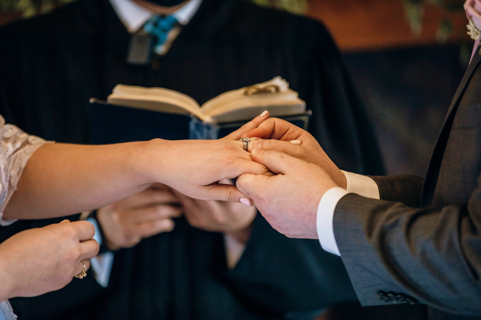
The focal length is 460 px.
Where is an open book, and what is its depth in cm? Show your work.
Pixel: (216, 105)
Endpoints: (106, 101), (304, 102)
Span in the image = sqrt((304 - 106)**2 + (102 - 101)**2) = 198 px
Real span ~ 24.0 cm
Distance = focal length * real span / span in the image = 460 * 24.0 / 198 = 55.8 cm
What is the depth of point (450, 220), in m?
0.389
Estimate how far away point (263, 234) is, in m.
0.610
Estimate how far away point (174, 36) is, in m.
0.718
